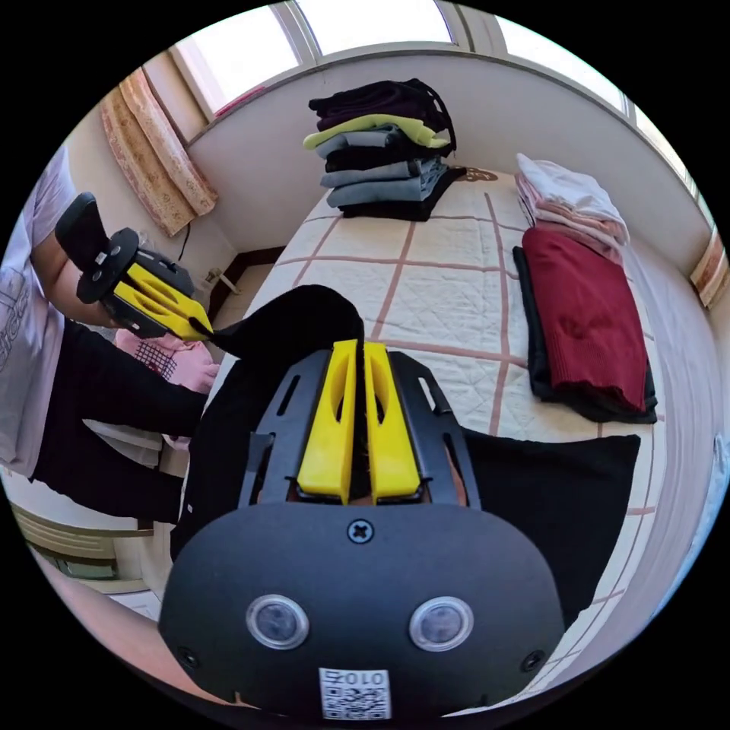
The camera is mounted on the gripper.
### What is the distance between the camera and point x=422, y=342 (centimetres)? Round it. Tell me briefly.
Depth: 33 cm.

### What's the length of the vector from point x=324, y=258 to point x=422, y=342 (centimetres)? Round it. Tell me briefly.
Approximately 31 cm.

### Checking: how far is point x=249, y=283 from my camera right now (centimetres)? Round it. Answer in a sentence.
It's roughly 160 cm from the lens.

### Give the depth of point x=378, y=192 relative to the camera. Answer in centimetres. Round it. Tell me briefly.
Depth: 42 cm.

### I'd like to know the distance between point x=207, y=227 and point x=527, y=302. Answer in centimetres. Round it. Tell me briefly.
210 cm or so.

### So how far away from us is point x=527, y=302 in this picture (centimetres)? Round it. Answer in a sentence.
I'd say 30 cm.

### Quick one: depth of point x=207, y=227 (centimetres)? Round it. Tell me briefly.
About 120 cm from the camera.

